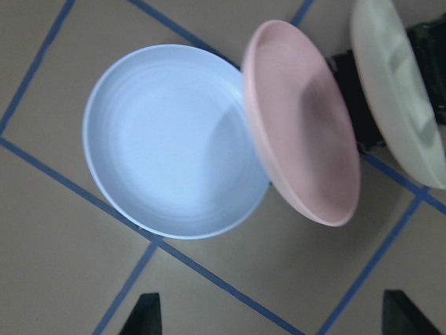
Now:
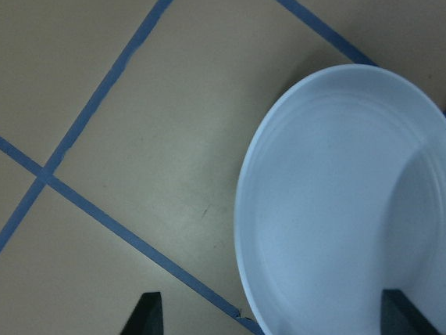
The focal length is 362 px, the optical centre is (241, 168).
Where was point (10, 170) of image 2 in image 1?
out of view
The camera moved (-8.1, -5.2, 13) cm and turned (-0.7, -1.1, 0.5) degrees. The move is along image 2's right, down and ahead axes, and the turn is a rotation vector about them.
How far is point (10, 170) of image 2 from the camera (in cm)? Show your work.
Same point in image 1: out of view, so can't triangulate
Depth ~ 31.3 cm
